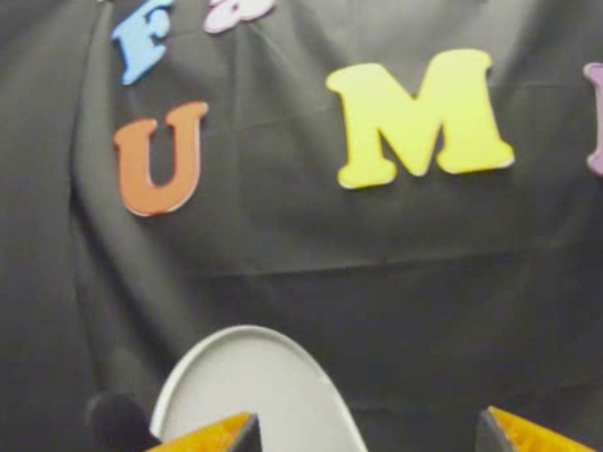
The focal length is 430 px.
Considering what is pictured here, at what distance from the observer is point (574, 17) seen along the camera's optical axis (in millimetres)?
750

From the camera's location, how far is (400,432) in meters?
0.94

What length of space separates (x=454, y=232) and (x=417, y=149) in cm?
22.6

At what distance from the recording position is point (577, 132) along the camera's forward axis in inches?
30.33

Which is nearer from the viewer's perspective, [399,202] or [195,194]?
[399,202]

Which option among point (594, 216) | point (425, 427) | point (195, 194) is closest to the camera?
point (594, 216)

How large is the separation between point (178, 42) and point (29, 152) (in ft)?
1.89

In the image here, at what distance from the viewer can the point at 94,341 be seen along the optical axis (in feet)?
3.95

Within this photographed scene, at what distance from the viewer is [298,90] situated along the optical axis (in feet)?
3.31

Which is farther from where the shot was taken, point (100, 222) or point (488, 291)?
point (100, 222)

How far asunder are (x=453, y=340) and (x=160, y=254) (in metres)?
0.82

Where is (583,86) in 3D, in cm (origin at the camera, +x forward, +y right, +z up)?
(76.2, 62.0, 38.6)

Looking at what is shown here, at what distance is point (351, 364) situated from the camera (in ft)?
3.21

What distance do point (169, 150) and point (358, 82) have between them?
1.795 ft

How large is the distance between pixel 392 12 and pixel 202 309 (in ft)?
3.32

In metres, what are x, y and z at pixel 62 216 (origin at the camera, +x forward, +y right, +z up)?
(1.167, -0.748, 0.045)

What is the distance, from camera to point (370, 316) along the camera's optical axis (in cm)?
95.9

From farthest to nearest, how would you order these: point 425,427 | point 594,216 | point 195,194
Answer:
point 195,194, point 425,427, point 594,216

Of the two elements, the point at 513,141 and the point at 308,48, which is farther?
the point at 308,48

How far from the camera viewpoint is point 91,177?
1.18m

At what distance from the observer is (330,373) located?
3.274 feet

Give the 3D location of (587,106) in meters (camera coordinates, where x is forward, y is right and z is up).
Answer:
(0.758, 0.621, 0.327)

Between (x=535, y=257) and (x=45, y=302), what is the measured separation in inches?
51.97
